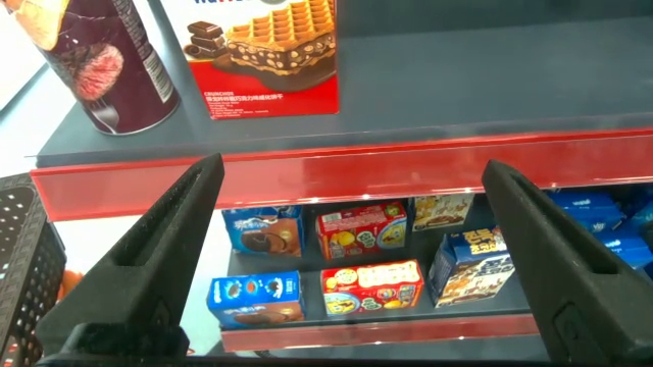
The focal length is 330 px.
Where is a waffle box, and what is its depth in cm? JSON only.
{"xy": [257, 44], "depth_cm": 19.7}
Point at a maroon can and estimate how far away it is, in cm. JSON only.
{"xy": [87, 34], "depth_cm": 19.0}
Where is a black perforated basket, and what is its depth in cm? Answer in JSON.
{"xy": [33, 258], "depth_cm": 25.3}
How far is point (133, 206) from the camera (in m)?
0.239
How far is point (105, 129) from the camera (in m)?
0.237
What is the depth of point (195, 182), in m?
0.105
